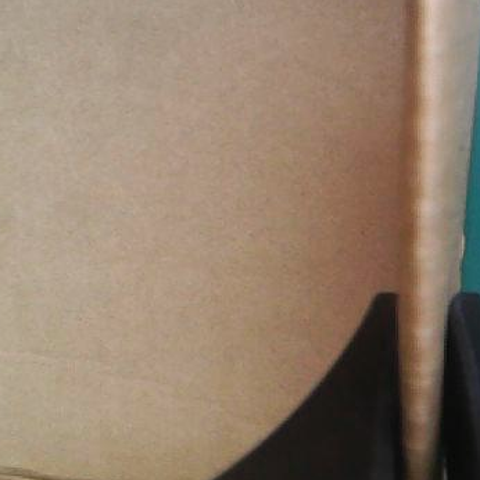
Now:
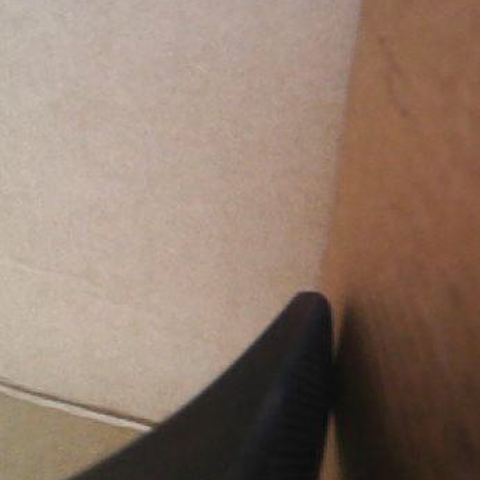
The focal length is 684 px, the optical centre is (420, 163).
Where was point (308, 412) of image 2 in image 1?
on the gripper
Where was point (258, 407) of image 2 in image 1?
on the gripper
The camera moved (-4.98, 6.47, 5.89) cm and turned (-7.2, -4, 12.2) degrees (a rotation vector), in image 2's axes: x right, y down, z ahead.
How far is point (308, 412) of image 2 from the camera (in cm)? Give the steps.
Same point in image 1: it moves with the camera, so can't triangulate
Depth by eye ≈ 9.9 cm
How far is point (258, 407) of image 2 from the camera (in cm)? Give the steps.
Same point in image 1: it moves with the camera, so can't triangulate
Depth by eye ≈ 8.1 cm
